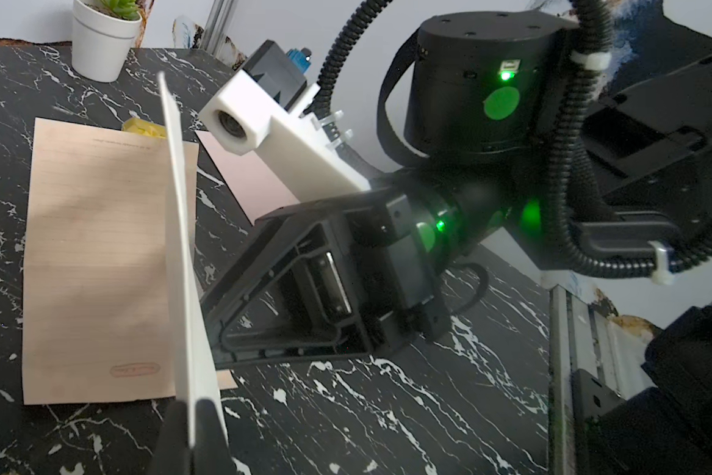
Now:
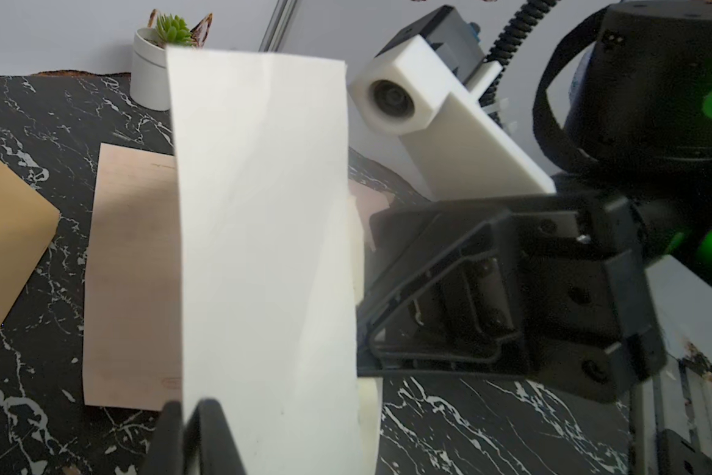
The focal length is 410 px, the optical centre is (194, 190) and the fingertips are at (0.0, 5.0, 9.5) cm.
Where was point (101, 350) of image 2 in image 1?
[43, 343]
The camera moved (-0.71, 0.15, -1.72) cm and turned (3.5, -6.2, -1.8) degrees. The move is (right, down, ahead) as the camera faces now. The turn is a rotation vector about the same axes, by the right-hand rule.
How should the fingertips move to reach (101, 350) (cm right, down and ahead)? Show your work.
Match in image 1: (43, 343)
Lens distortion: small
With the camera's turn undone = (43, 343) rotated by (-3.5, 6.2, 1.8) degrees = (84, 362)
Shift in x = 84 - 101 = -17 px
Pixels from centre = 84 - 194 = -110 px
Depth = (focal length × move right - pixels from centre × move ahead) / shift = (410 × (-0.71) - (-110) × (-1.72)) / (-17) = (-291.1 - 189.2) / (-17) = -480.3 / (-17) = 28.3 cm
Right of the camera ≈ -6.4 cm
Down from the camera ≈ 10.3 cm
From the fingertips = (right, down, depth) - fingertips = (-6.4, 10.3, 28.3) - (0.0, 5.0, 9.5) = (-6.4, 5.3, 18.8) cm
Between the fingers? no
